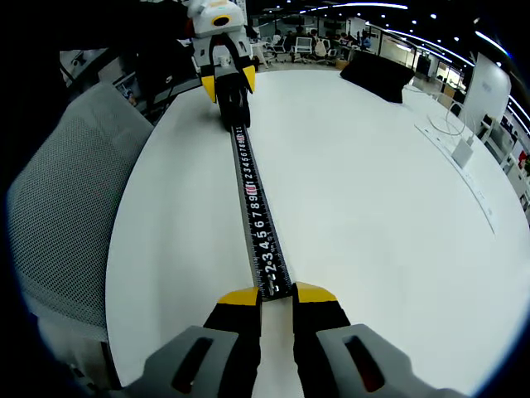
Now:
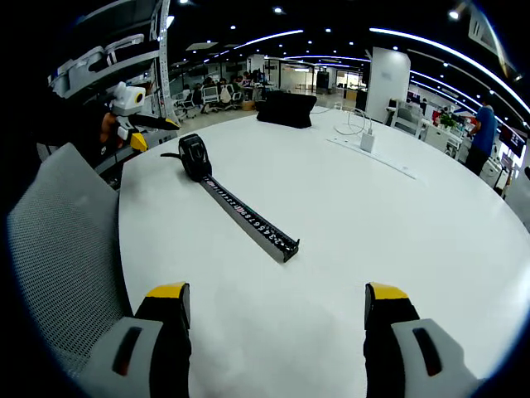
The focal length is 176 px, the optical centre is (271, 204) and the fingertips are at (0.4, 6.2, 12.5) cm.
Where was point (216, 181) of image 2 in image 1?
[249, 136]
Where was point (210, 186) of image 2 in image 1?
[237, 142]
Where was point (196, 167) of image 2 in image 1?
[232, 111]
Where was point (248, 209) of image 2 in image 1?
[260, 191]
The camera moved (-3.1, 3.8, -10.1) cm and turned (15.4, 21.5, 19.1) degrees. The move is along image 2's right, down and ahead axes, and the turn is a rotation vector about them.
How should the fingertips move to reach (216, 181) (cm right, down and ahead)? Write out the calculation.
In image 1: (249, 136)
Lens distortion: small
Corrected for the turn = (249, 136) rotated by (-15.4, -21.5, -19.1) degrees = (164, 203)
Shift in x = 164 - 216 = -52 px
Pixels from centre = 164 - 271 = -107 px
Depth = (focal length * move right - pixels from centre * move ahead) / shift = (176 * (-3.1) - (-107) * (-10.1)) / (-52) = (-545.6 - 1080.7) / (-52) = -1626.3 / (-52) = 31.3 cm
Right of the camera ~ -10.2 cm
Down from the camera ~ -4.2 cm
From the fingertips = (right, down, depth) - fingertips = (-10.2, -4.2, 31.3) - (0.4, 6.2, 12.5) = (-10.6, -10.4, 18.8) cm
Between the fingers? no
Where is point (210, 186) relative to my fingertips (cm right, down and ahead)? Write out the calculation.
In image 1: (237, 142)
Lens distortion: small
Corrected for the turn = (237, 142) rotated by (-15.4, -21.5, -19.1) degrees = (150, 213)
Shift in x = 150 - 210 = -60 px
Pixels from centre = 150 - 271 = -121 px
Depth = (focal length * move right - pixels from centre * move ahead) / shift = (176 * (-3.1) - (-121) * (-10.1)) / (-60) = (-545.6 - 1222.1) / (-60) = -1767.7 / (-60) = 29.5 cm
Right of the camera ~ -10.7 cm
Down from the camera ~ -3.1 cm
From the fingertips = (right, down, depth) - fingertips = (-10.7, -3.1, 29.5) - (0.4, 6.2, 12.5) = (-11.1, -9.3, 17.0) cm
Between the fingers? no
